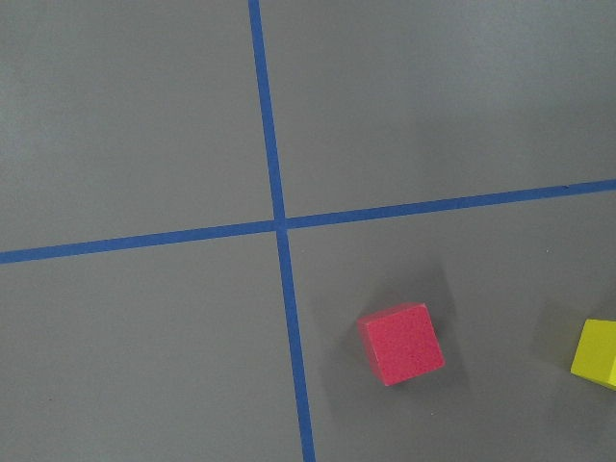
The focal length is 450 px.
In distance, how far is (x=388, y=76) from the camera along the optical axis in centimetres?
41.8

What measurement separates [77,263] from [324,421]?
25.1 cm

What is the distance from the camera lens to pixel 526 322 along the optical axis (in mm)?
399

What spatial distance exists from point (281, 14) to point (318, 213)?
192 mm

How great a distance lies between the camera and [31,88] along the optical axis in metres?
0.399

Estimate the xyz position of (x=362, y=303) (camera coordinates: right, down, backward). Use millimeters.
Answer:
(48, 62, -393)

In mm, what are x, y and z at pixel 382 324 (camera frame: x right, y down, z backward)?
(57, 70, -342)

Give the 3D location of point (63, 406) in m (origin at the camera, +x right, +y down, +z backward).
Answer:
(-0.203, 0.144, -0.370)

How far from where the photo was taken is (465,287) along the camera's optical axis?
399 millimetres

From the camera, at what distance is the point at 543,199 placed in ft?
1.354

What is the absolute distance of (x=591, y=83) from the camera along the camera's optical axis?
428 mm

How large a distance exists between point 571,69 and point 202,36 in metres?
0.352

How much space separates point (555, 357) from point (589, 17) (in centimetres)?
33.0

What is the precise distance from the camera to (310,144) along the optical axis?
0.407 meters

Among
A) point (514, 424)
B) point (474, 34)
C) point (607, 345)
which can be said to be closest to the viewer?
point (607, 345)

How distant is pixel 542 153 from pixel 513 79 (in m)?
0.076

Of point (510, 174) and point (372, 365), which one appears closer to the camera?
point (372, 365)

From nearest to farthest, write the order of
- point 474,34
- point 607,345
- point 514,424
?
point 607,345, point 514,424, point 474,34

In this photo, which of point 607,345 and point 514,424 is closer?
point 607,345

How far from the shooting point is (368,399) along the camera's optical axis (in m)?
0.384

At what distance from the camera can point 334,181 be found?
15.90 inches

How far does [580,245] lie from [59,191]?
471 millimetres
